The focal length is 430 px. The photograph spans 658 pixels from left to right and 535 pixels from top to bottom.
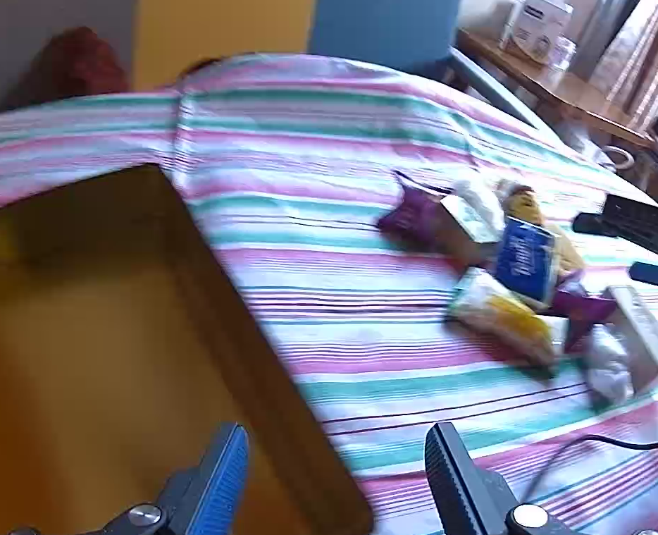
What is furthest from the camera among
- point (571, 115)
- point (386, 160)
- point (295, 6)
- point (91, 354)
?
point (571, 115)

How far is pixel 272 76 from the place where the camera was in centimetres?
49.4

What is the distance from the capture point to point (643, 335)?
29.7cm

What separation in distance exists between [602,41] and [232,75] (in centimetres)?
158.7

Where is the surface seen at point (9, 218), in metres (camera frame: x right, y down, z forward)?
(-0.222, -0.041, 0.242)

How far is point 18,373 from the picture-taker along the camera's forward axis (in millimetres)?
209

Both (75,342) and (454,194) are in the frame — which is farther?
(454,194)

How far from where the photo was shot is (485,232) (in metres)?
0.375

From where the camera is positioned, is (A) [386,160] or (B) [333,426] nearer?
(B) [333,426]

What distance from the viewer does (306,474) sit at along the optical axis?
19.1cm

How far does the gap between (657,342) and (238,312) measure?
34.5 centimetres

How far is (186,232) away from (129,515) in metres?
0.212

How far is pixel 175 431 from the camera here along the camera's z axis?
211mm

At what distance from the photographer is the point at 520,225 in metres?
0.363

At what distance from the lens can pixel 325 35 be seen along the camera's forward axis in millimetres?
888

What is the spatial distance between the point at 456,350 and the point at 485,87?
2.657 feet

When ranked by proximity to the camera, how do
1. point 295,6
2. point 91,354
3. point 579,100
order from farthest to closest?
point 579,100
point 295,6
point 91,354

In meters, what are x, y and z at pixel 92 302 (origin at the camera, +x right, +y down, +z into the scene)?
(-0.156, 0.020, 0.256)

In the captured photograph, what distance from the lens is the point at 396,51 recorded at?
0.948 m

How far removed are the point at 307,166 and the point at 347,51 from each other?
0.647 meters

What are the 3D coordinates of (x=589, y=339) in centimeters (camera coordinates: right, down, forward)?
(22.1, 5.6, 31.6)

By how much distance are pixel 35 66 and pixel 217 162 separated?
0.714 m

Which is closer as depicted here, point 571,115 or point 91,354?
point 91,354
